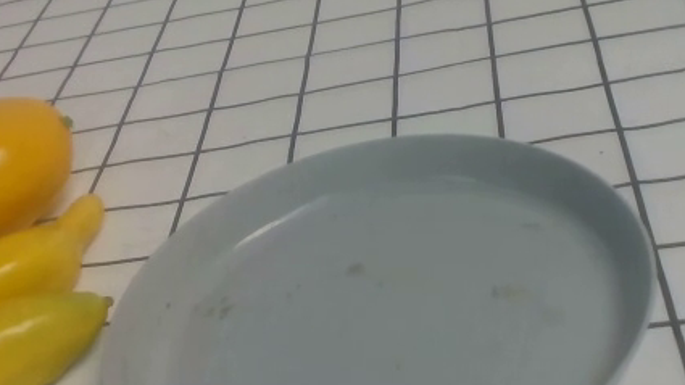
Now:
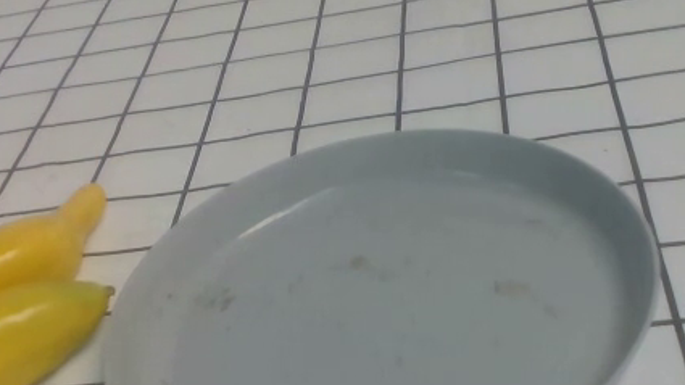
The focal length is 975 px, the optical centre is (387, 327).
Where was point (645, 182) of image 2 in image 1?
[641, 184]
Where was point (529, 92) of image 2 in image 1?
[524, 95]
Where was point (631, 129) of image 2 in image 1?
[626, 131]
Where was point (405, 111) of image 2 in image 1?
[401, 117]
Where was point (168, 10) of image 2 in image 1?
[163, 19]
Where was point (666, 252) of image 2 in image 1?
[663, 253]
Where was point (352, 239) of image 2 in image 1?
[349, 245]
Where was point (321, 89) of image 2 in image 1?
[317, 95]
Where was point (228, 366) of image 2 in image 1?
[227, 375]
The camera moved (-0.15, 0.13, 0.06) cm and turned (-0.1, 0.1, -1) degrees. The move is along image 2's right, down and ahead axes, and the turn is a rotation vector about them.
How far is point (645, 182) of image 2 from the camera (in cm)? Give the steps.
In image 1: (641, 184)
Lens distortion: small
With the camera's turn undone = (641, 184) rotated by (0.1, -0.1, 1) degrees = (642, 187)
Disparity in y = 187 - 182 = 5 px, too small to triangulate
Depth ≈ 39.0 cm
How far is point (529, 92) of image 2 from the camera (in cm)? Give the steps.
In image 1: (524, 95)
Lens distortion: small
With the camera's turn undone = (524, 95) rotated by (0.1, -0.1, 1) degrees = (526, 96)
Disparity in y = 96 - 92 = 4 px, too small to triangulate
Depth ≈ 45.6 cm
